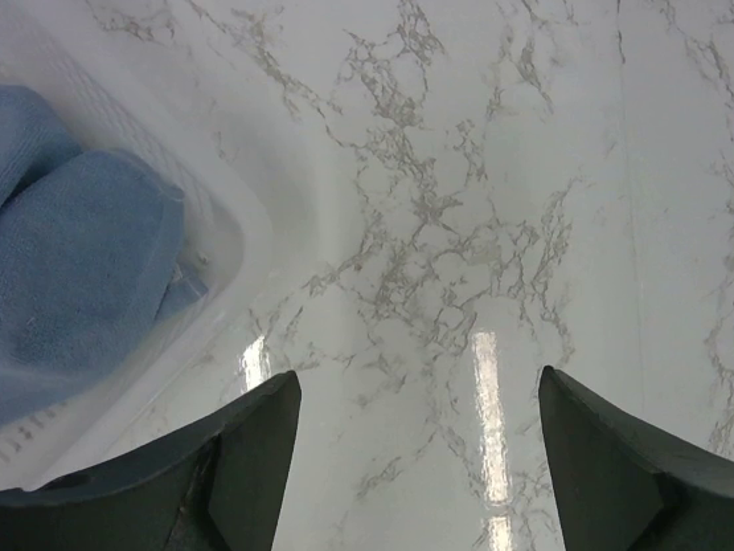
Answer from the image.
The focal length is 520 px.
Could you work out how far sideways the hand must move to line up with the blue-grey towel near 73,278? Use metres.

0.183 metres to the left

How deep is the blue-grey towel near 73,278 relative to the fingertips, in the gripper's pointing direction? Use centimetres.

approximately 10.9 centimetres

